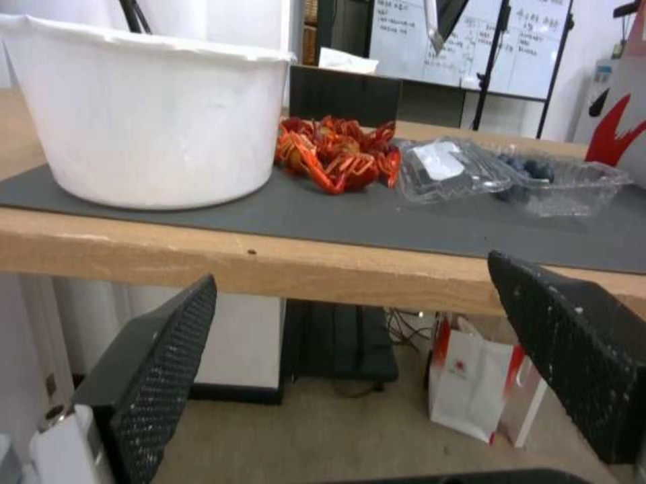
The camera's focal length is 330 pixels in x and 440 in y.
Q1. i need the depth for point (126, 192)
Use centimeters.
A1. Approximately 23.1 centimeters.

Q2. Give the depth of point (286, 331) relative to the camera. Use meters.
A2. Approximately 1.300 meters.

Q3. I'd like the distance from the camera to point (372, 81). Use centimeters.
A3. Approximately 65.8 centimeters.

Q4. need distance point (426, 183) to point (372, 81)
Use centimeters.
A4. Approximately 37.5 centimeters.

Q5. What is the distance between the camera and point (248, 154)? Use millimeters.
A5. Approximately 268 millimeters.

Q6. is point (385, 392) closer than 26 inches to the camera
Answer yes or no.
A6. No.

